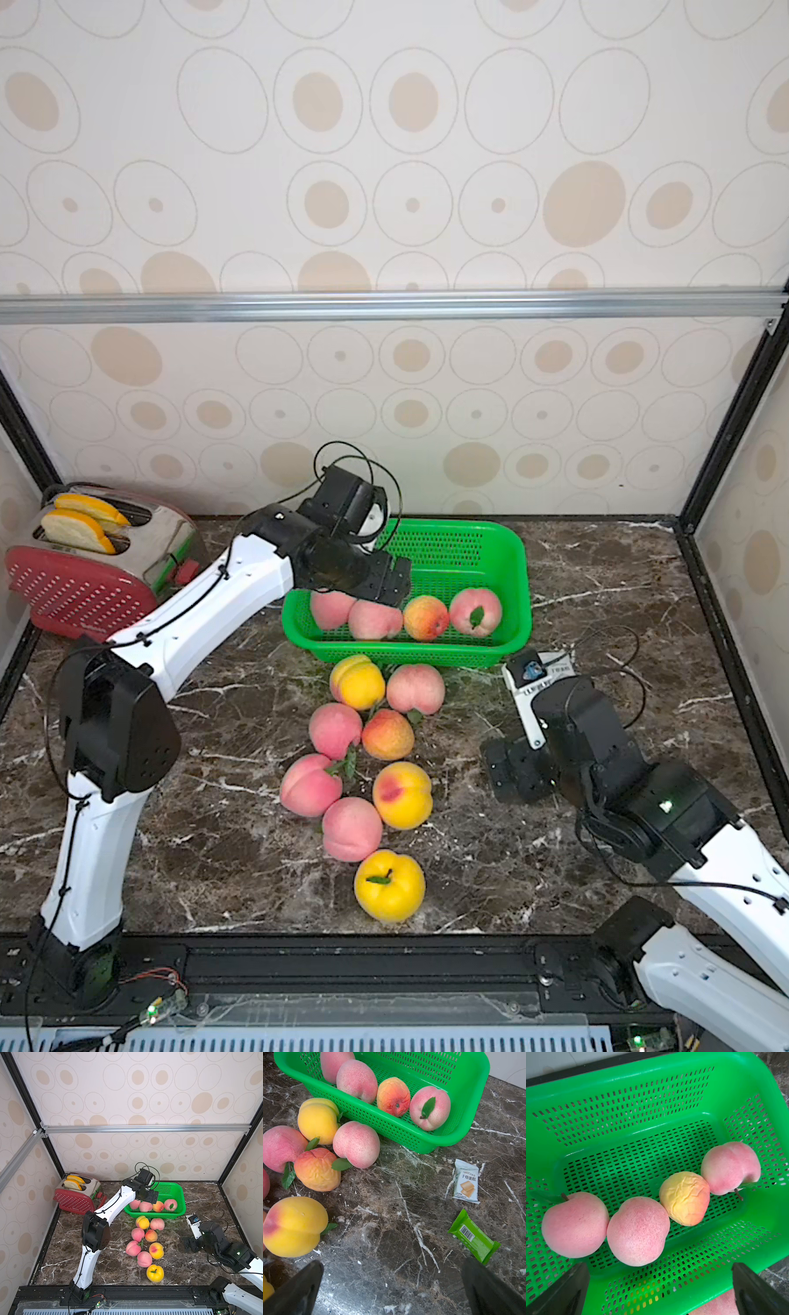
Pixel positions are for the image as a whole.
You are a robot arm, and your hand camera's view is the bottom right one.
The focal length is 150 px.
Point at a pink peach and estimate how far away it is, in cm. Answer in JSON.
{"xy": [638, 1231], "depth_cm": 17.3}
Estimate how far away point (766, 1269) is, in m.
0.275
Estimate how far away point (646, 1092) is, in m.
0.206
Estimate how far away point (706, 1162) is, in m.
0.219
